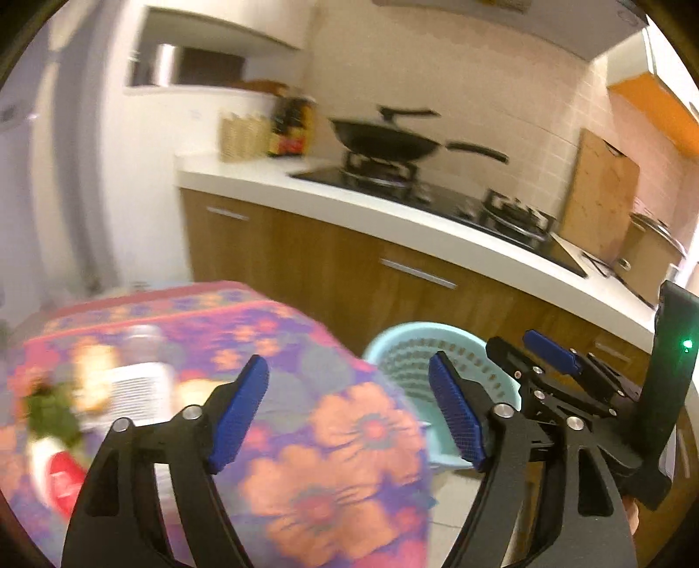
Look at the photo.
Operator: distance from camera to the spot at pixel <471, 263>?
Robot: 16.7 in from the camera.
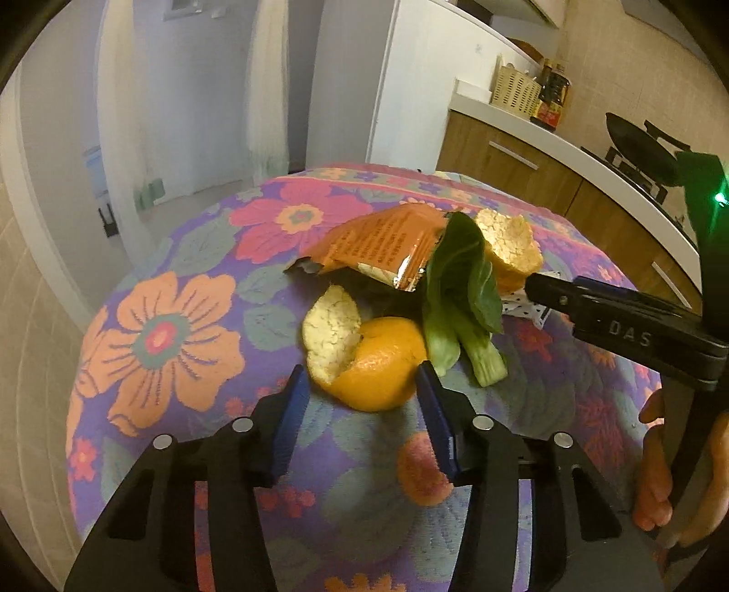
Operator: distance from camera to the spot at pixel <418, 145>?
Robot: 25.2 in from the camera.
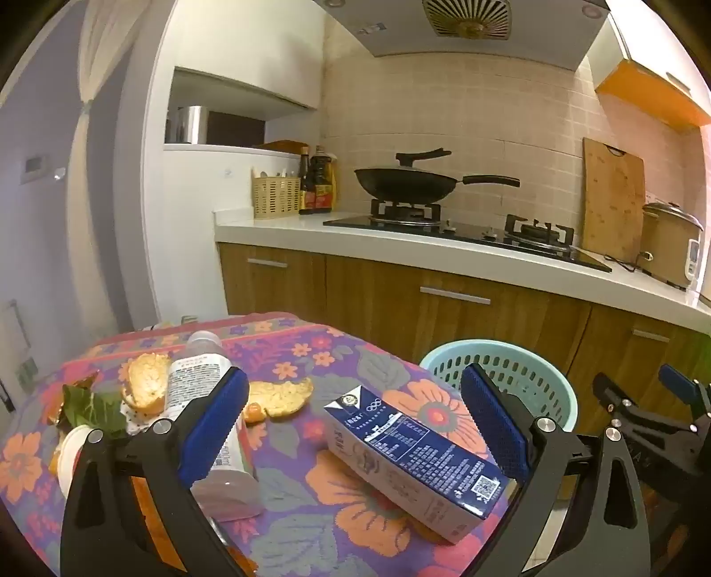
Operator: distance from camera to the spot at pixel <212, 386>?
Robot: 6.7 in from the camera.
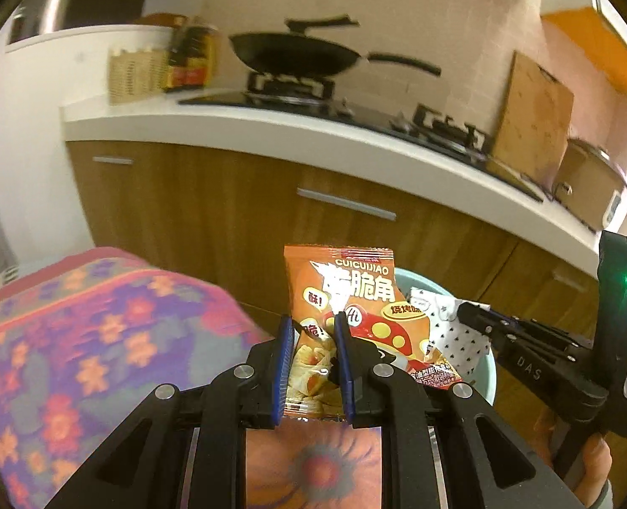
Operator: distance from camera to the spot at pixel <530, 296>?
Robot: 15.1 in from the camera.
